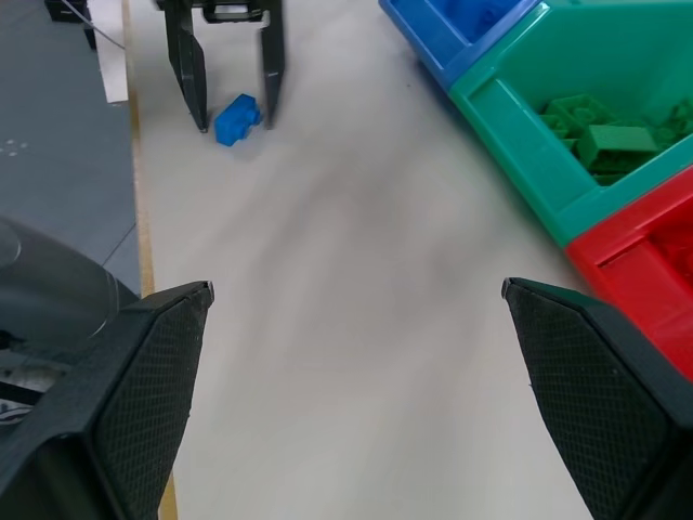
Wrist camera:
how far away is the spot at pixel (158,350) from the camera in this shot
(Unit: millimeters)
The camera is 72 millimeters from the spot at pixel (158,350).
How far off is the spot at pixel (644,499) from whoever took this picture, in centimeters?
Roughly 6.0 centimeters.
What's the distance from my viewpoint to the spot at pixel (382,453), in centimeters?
Estimated at 15.9 centimeters.
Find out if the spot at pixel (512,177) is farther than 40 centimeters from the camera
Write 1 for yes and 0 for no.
0
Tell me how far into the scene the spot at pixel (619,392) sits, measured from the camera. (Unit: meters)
Estimated at 0.064 meters.
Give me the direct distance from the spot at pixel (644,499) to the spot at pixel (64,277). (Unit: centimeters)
Best guess: 41.1 centimeters.
